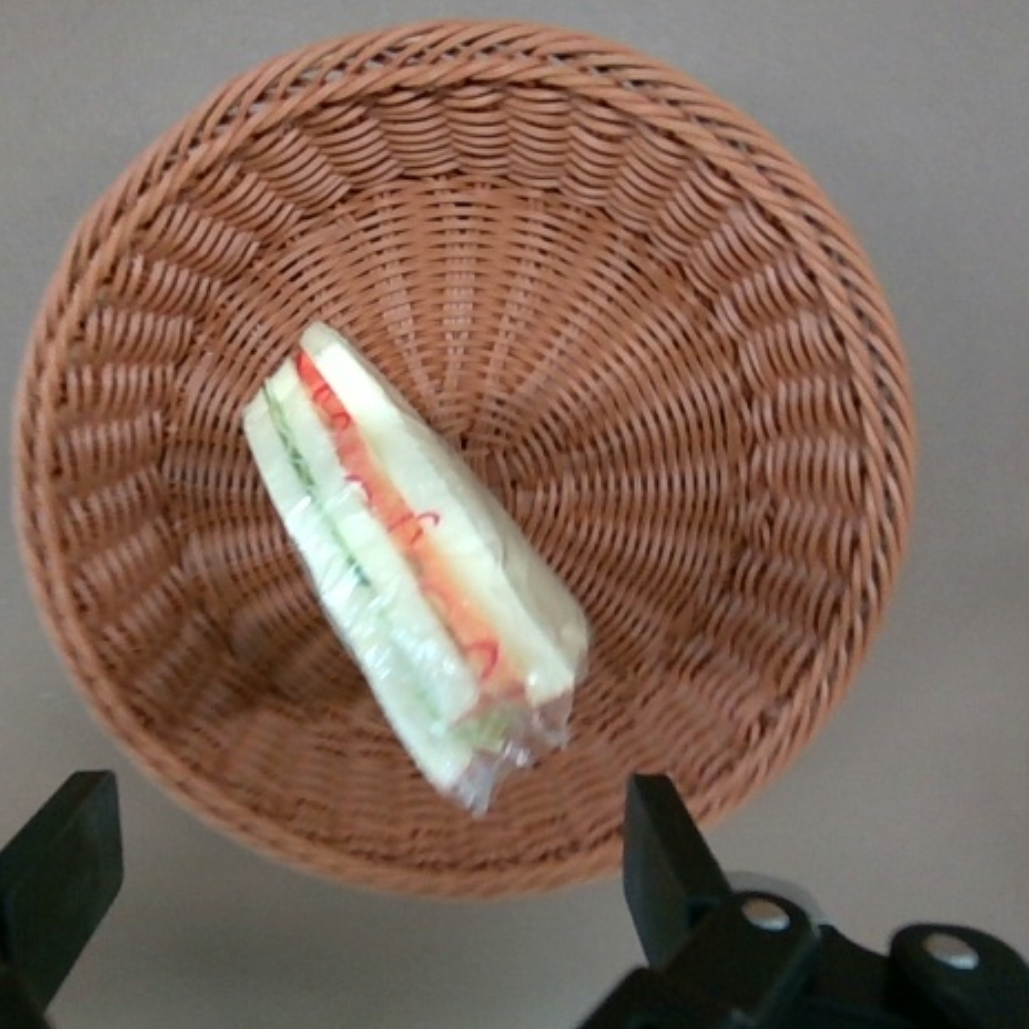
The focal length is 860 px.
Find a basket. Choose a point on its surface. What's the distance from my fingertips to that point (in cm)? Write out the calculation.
Where the fingertips would meet: at (379, 785), depth ~ 16.3 cm
Basket: at (597, 276), depth ~ 30.4 cm
Ahead = object depth - fingertip depth = 30.4 - 16.3 = 14.1 cm
Right of the fingertips ~ 6.7 cm
Down from the fingertips ~ -13.5 cm
Total distance = sqrt(ahead**2 + right**2 + down**2) = sqrt(14.1**2 + 6.7**2 + (-13.5)**2) = 20.6 cm
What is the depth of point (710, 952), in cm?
9.7
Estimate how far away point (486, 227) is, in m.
0.30
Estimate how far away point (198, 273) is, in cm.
29.4
